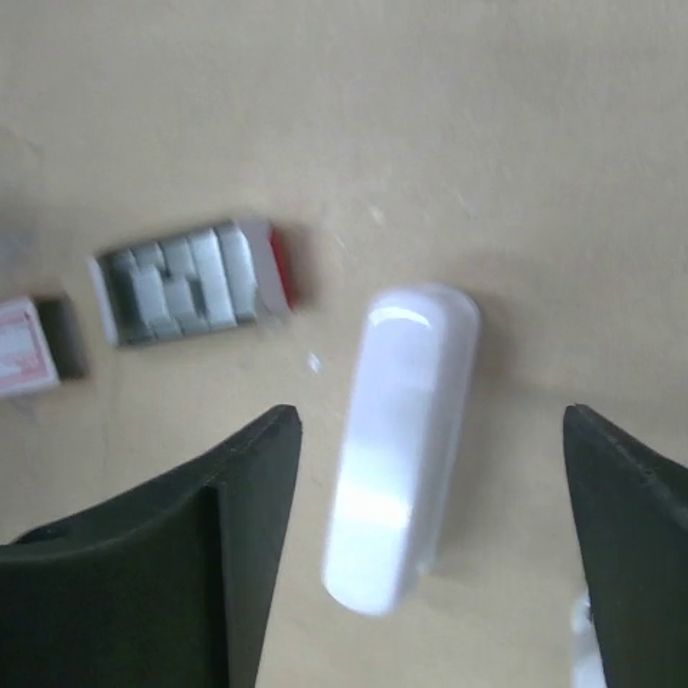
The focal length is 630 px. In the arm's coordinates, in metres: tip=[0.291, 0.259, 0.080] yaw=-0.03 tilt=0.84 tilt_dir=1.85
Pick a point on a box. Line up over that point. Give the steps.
Box: at (2, 350)
Going straight down, the gripper lands at: (498, 377)
Offset right in the image ~ -0.208 m
Offset up in the image ~ 0.005 m
Image right, in the arm's axes = (cos(yaw), sin(yaw)) = (cos(-0.03), sin(-0.03)) = (1.000, -0.030)
Image up, in the arm's axes = (-sin(yaw), cos(yaw)) = (0.030, 1.000)
Move = offset right * image right + offset up * image up = -0.208 * (1.000, -0.030) + 0.005 * (0.030, 1.000) = (-0.208, 0.011) m
Goal = tip + move = (0.291, 0.259) + (-0.208, 0.011) = (0.083, 0.270) m
Length of the move = sqrt((-0.208)**2 + 0.011**2) = 0.208 m
Already lined up (within 0.02 m)? 0.208 >= 0.02, so no
